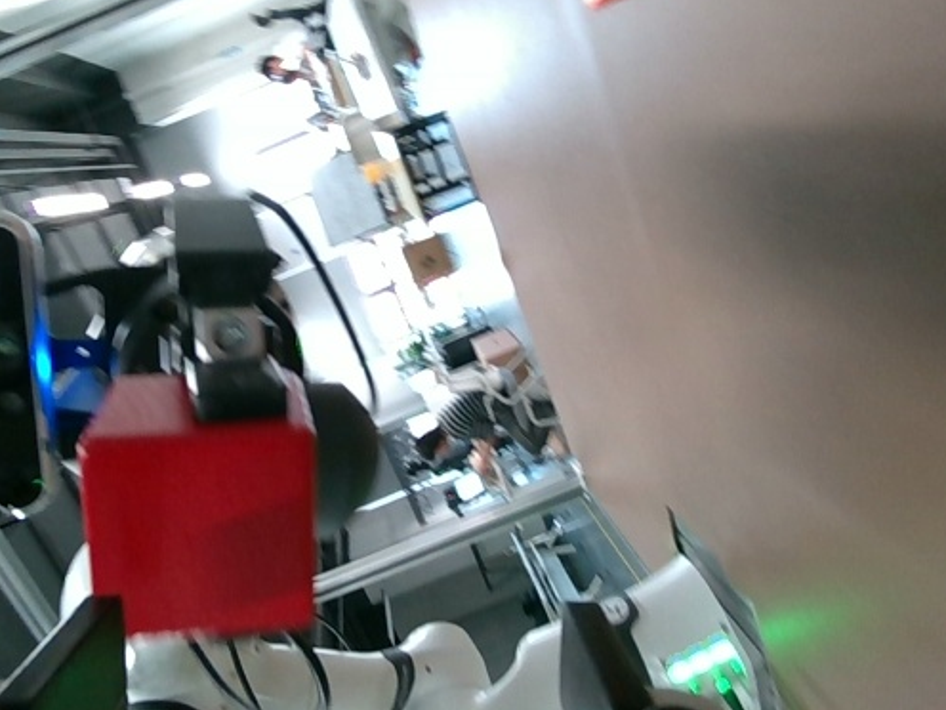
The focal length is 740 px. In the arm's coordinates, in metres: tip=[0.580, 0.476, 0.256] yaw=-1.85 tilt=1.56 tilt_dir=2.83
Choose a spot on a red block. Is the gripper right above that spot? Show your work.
Red block: at (201, 508)
Going straight down, the gripper lands: right of the image
Error right in the image ≈ -0.028 m
Error up in the image ≈ -0.042 m
Image right, in the arm's axes = (cos(yaw), sin(yaw)) = (cos(-1.85), sin(-1.85)) = (-0.276, -0.961)
Image up, in the arm's axes = (-sin(yaw), cos(yaw)) = (0.961, -0.276)
Move = error right × image right + error up × image up = -0.028 × (-0.276, -0.961) + (-0.042) × (0.961, -0.276) = (-0.033, 0.038) m
New position = tip + move = (0.580, 0.476) + (-0.033, 0.038) = (0.547, 0.514) m
Distance to move = √((-0.033)² + 0.038²) = 0.050 m
Lined up (within 0.02 m)? 0.050 ≥ 0.02, so no
